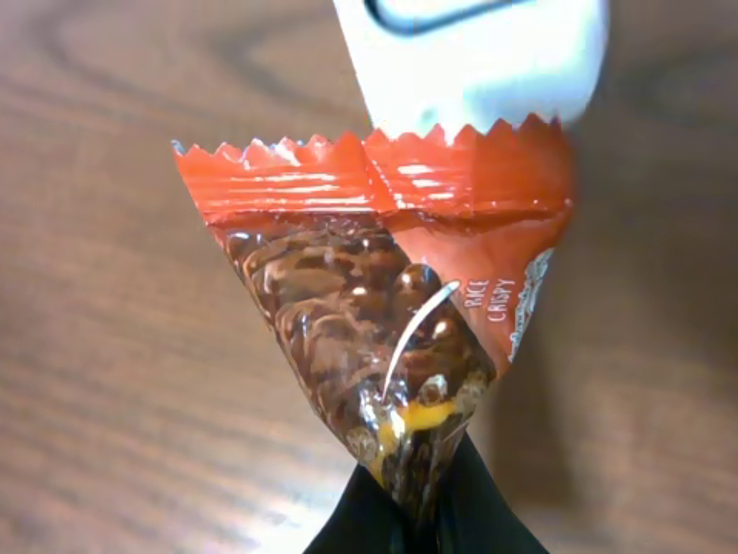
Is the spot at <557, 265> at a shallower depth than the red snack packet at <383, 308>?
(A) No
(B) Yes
A
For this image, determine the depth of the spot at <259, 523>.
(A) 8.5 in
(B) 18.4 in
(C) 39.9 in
A
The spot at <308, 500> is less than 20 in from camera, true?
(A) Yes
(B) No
A
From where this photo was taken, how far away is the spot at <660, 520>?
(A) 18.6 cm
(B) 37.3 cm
A
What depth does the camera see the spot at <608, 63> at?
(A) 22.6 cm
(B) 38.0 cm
A
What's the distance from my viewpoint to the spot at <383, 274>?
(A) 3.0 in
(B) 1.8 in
A
